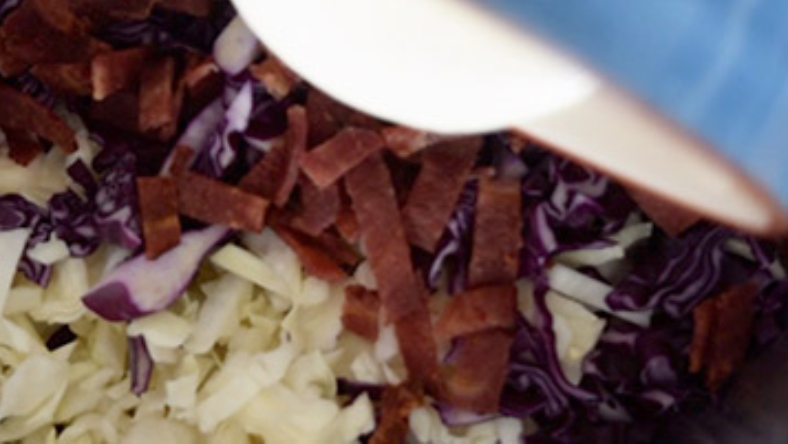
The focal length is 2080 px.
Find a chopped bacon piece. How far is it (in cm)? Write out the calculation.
Pixel: (385, 237)
Opposite edges: (363, 162), (429, 336)
Apparent span = sqrt((429 - 363)^2 + (336 - 162)^2) = 186 px
Physical span ≈ 3.0 cm
Depth = focal length * physical span / apparent span = 2080 * 3.0 / 186 = 33.5 cm
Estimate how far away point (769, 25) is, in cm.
22.3
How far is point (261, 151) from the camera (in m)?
0.346
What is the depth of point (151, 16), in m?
0.353
